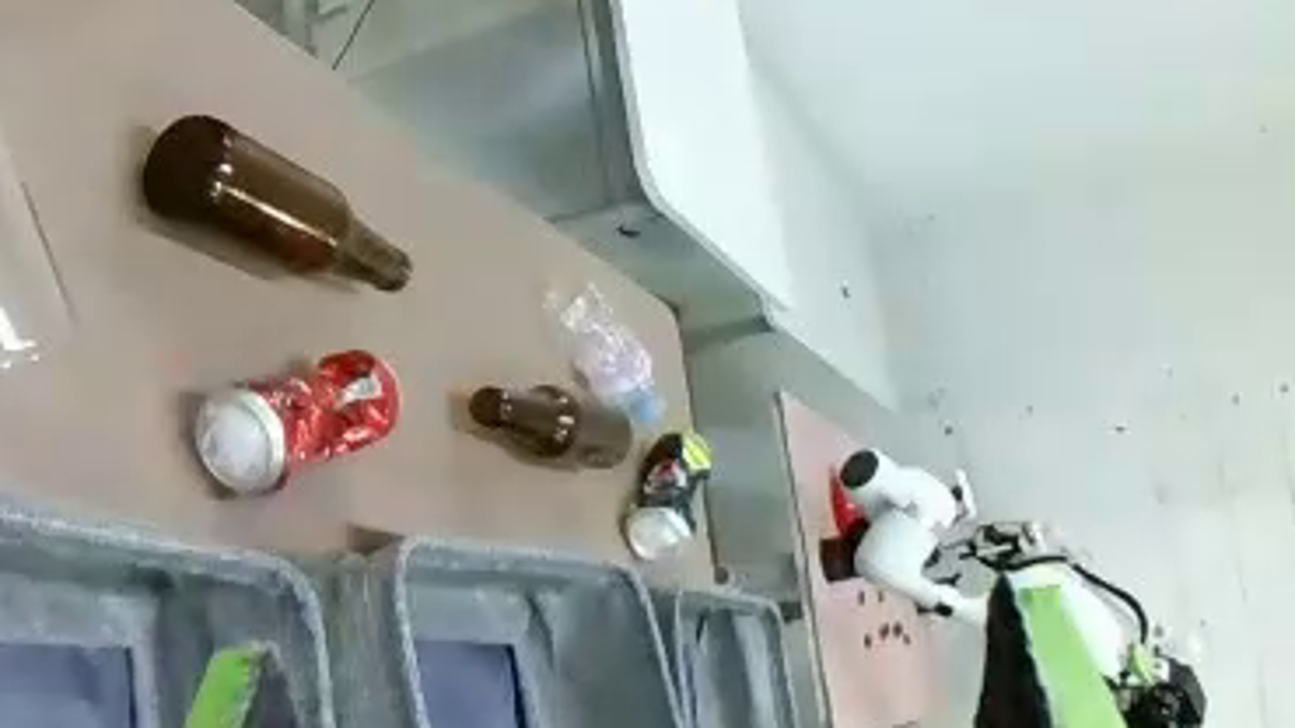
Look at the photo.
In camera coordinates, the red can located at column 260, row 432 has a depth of 22 inches.
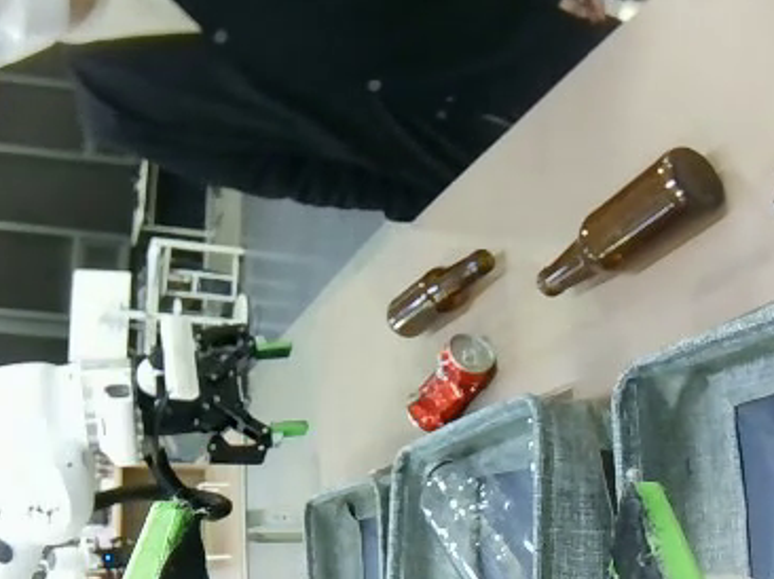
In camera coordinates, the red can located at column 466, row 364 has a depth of 31 inches.
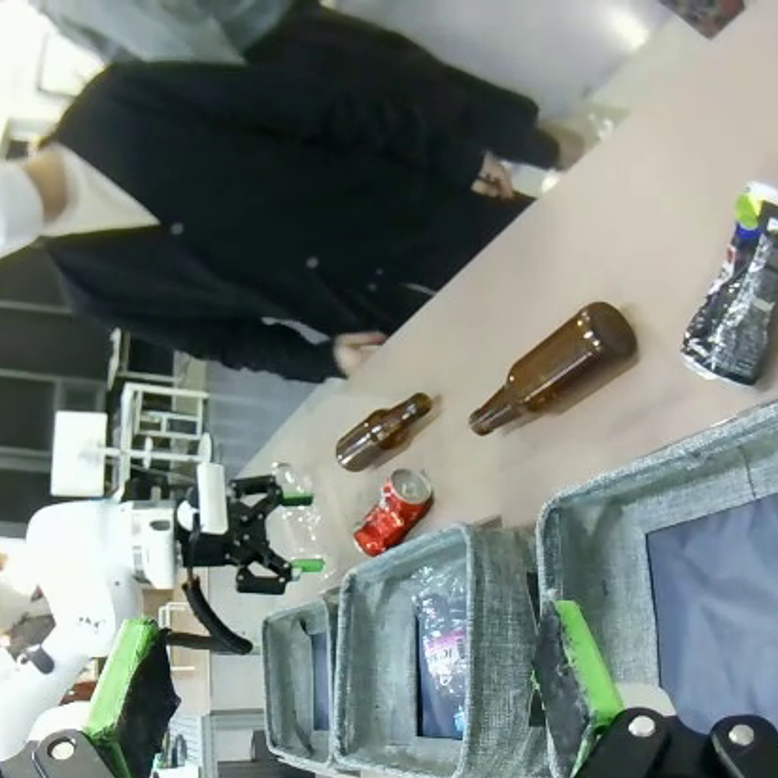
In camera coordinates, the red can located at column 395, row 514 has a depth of 32 inches.
